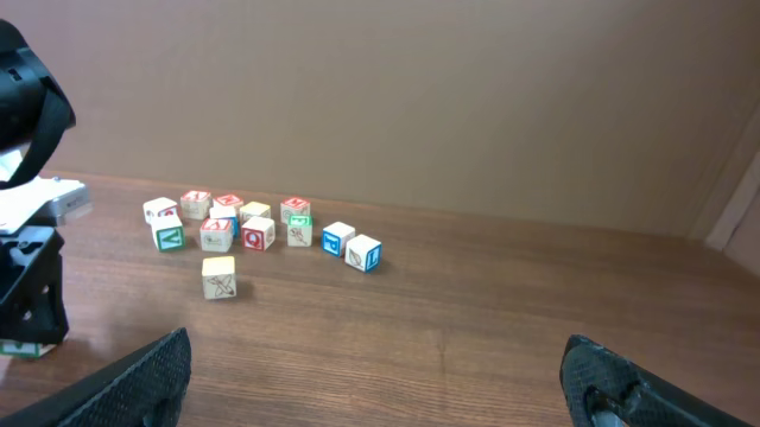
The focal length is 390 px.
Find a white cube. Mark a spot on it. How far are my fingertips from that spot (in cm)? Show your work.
Where the fingertips would meet: at (375, 353), depth ≈ 9.5 cm
White cube: at (339, 231), depth ≈ 47.9 cm
Forward = object depth − fingertip depth = 47.9 − 9.5 = 38.4 cm
Right of the fingertips ≈ -4.6 cm
Down from the fingertips ≈ -1.0 cm
Straight-line distance = √(forward² + right² + down²) = √(38.4² + (-4.6)² + (-1.0)²) = 38.7 cm
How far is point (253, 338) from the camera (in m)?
0.34
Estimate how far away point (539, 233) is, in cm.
60.3
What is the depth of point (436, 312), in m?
0.40
